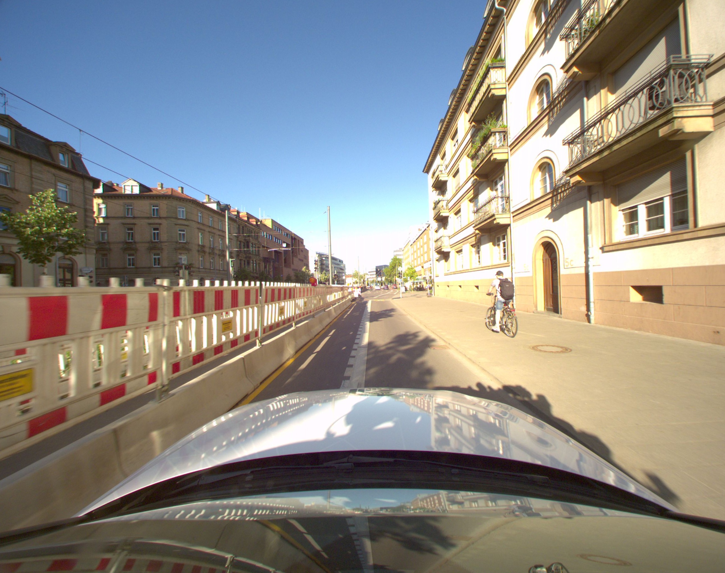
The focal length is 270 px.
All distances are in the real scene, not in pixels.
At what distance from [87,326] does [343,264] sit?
137 feet

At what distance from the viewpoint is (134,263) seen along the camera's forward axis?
40292 millimetres

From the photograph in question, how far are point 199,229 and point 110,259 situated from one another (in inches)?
489

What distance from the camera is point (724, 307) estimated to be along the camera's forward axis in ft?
17.3

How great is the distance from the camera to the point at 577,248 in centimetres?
908

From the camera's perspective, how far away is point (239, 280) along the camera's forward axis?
169 feet

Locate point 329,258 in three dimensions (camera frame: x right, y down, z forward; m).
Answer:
(-3.97, -2.75, 28.51)

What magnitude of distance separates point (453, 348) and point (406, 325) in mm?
3961

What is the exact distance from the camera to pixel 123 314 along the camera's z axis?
215cm

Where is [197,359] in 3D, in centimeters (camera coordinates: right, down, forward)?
(-187, 81, 298)

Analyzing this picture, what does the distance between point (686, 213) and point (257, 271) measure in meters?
66.9

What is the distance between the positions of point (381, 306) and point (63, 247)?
17.4m

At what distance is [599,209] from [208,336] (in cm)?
1056

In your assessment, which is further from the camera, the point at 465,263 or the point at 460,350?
the point at 465,263

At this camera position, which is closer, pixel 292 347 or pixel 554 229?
pixel 292 347

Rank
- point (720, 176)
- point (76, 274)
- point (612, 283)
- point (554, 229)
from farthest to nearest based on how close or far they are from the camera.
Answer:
1. point (76, 274)
2. point (554, 229)
3. point (612, 283)
4. point (720, 176)

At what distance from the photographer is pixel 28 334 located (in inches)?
62.7

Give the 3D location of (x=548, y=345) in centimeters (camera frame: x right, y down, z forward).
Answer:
(400, 132, 601)

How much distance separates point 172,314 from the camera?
261cm

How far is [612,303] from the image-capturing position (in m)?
7.82

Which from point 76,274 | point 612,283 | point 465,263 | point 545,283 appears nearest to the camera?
point 612,283

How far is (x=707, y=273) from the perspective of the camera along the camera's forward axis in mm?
5553
